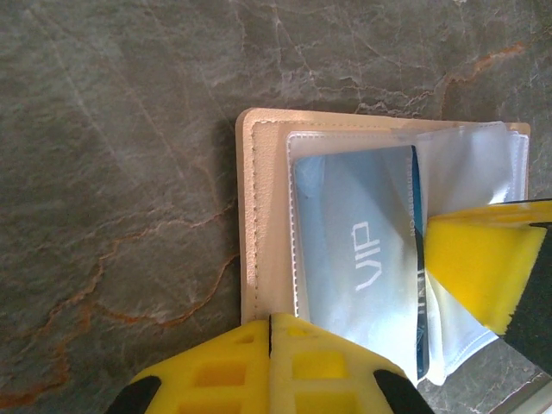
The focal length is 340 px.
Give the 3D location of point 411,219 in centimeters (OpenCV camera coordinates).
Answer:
(4.8, 0.4, 11.7)

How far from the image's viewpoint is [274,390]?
0.188ft

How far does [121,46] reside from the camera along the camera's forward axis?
72 millimetres

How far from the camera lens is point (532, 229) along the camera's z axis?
0.093m

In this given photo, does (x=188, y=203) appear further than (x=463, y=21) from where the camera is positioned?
No

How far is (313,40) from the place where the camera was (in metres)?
0.100

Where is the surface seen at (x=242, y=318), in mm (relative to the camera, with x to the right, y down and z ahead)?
(-8, 29, 89)

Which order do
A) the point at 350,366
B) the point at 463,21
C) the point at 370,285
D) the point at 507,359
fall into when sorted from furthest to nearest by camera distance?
the point at 507,359 → the point at 463,21 → the point at 370,285 → the point at 350,366

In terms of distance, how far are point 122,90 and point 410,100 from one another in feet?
0.333

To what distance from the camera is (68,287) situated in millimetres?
70

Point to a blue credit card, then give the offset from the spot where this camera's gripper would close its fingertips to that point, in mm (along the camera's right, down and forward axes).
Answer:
[358, 260], offset (25, -19, 11)

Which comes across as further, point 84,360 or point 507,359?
point 507,359

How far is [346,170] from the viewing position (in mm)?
100

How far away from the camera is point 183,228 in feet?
0.271

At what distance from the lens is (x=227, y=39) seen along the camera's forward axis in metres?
0.086

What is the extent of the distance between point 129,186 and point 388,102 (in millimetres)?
92

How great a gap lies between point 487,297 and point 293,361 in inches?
2.79
